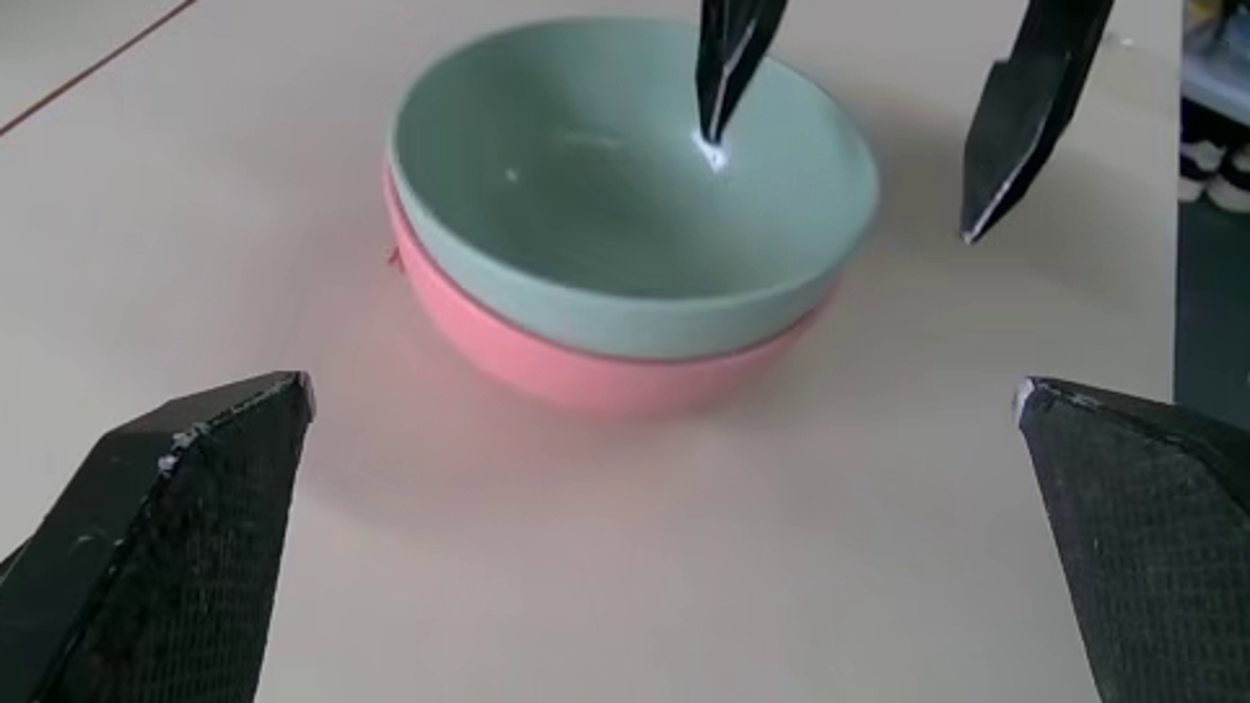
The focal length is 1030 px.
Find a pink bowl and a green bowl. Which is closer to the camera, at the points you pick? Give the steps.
Pink bowl: at (545, 369), depth ≈ 24.9 cm
Green bowl: at (556, 175), depth ≈ 32.3 cm
Depths: 24.9 < 32.3
Closer to the camera: pink bowl
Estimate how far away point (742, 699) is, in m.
0.243
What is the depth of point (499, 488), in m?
0.265
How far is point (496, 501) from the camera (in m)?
0.263
